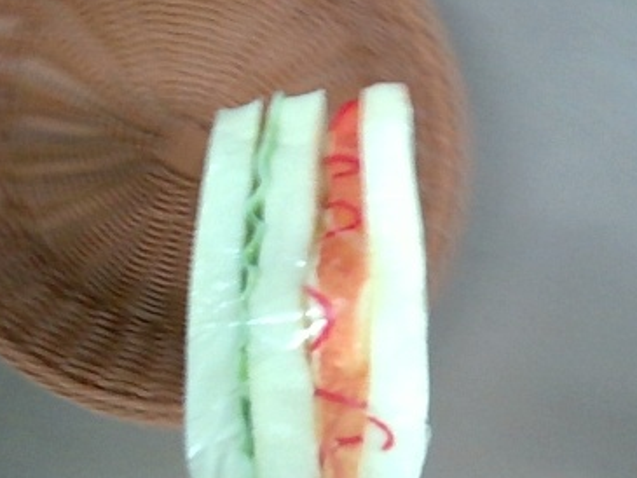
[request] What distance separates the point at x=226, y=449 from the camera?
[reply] 12.2 centimeters
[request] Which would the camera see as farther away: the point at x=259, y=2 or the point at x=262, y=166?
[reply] the point at x=259, y=2
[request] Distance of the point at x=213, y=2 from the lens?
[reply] 37.4 centimeters
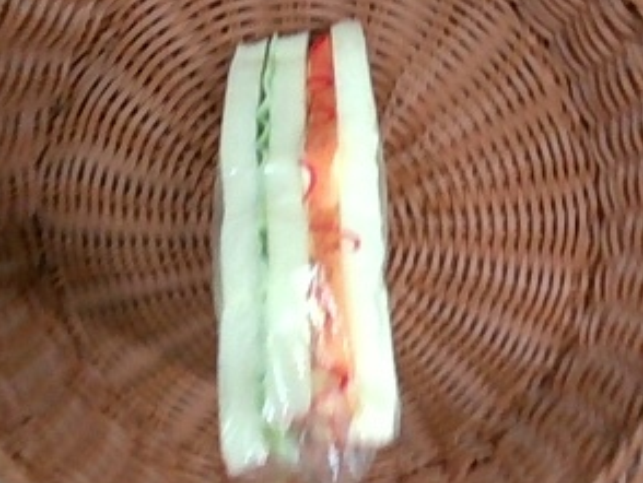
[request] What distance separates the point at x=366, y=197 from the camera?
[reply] 25.2 centimeters
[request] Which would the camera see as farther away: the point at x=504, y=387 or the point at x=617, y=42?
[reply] the point at x=504, y=387
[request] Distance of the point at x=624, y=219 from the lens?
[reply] 31.4 centimeters
